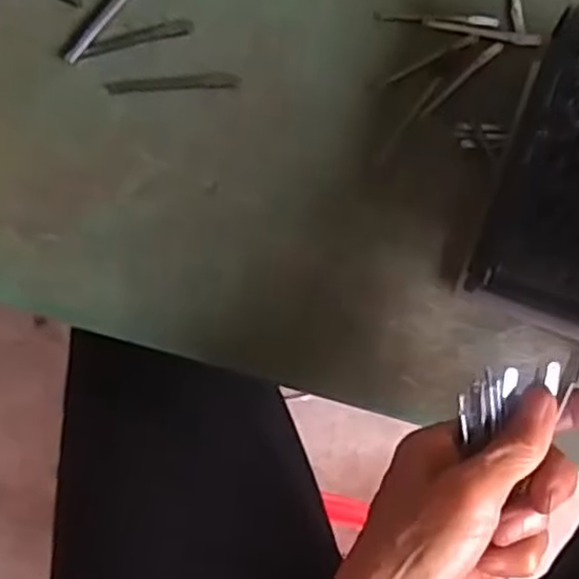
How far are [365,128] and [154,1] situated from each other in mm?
132

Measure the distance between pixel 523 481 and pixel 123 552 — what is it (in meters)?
0.245

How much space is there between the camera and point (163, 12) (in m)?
0.455

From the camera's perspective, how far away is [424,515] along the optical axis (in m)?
0.277

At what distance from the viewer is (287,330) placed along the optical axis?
42.1 cm

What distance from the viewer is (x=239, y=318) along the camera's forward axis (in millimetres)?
423

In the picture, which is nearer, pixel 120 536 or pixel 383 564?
pixel 383 564

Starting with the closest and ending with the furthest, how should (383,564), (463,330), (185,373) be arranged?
(383,564) → (463,330) → (185,373)

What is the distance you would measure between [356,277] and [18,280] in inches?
6.87

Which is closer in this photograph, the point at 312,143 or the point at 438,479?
the point at 438,479

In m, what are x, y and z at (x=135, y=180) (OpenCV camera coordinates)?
(-0.079, -0.055, 0.437)

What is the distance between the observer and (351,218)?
0.430 metres

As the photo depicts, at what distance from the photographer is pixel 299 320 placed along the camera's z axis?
0.421m

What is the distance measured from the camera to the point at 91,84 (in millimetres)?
445

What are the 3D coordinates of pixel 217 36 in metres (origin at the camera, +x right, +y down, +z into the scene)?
(-0.036, -0.135, 0.451)

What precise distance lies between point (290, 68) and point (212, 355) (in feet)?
0.531

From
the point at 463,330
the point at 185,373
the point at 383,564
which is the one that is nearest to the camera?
the point at 383,564

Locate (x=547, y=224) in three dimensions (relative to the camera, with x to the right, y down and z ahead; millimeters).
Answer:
(121, -30, 357)

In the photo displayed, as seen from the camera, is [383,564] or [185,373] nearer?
[383,564]

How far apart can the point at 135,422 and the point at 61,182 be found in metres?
0.139

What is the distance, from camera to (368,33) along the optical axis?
450 mm

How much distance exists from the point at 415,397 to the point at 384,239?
88 mm

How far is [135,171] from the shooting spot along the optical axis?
438mm
